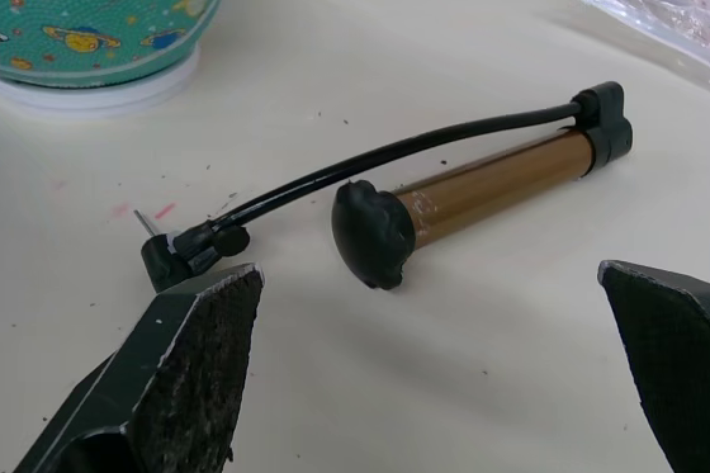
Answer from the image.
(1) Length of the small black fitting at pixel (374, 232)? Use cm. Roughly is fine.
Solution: 5
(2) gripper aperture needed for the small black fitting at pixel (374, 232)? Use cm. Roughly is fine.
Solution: 3
